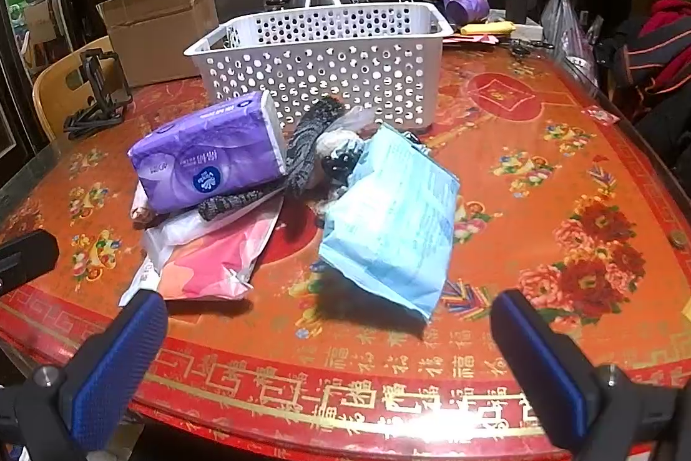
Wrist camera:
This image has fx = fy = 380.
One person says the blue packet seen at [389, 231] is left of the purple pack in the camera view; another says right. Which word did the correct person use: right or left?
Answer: Right
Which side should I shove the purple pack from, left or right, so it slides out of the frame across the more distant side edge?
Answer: Left
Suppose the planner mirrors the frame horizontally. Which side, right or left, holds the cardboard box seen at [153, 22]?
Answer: Right
